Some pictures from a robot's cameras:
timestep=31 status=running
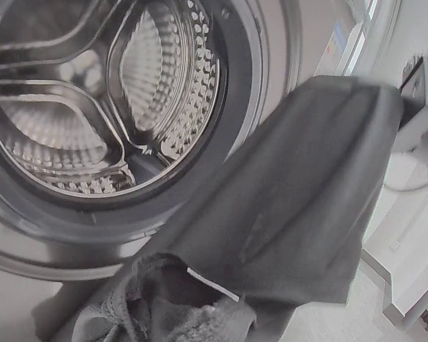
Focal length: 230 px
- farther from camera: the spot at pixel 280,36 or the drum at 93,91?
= drum at 93,91
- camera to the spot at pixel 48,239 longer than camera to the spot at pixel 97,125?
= no
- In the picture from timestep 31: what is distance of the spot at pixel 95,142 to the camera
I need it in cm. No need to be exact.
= 47
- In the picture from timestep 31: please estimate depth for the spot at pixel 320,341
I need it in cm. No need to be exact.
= 77
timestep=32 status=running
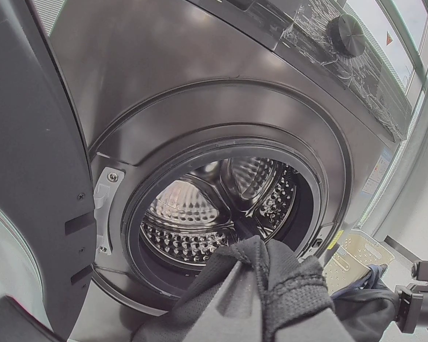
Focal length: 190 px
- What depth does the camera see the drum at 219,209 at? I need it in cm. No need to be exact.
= 62
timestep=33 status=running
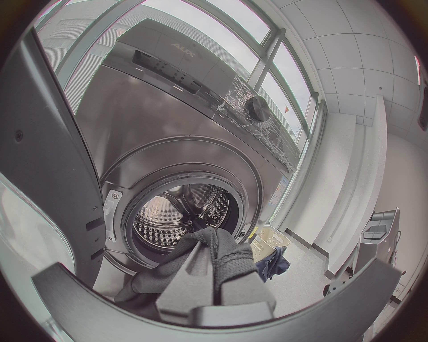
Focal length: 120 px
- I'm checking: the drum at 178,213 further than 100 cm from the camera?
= no
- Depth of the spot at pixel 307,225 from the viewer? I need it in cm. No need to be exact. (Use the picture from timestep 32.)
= 32
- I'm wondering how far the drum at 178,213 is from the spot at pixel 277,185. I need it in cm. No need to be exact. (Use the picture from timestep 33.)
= 48
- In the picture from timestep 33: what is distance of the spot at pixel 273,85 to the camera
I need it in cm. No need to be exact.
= 113
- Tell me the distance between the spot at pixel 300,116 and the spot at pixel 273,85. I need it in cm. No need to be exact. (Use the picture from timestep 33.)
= 85
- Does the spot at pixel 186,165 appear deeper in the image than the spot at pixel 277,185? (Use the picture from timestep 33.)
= no
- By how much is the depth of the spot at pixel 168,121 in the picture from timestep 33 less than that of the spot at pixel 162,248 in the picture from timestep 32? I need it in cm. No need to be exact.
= 21
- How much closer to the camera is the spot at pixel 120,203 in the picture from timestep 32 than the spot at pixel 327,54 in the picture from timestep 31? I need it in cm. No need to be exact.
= 12
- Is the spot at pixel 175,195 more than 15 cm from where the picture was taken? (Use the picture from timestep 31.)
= yes
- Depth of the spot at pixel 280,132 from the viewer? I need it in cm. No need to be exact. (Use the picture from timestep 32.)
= 23
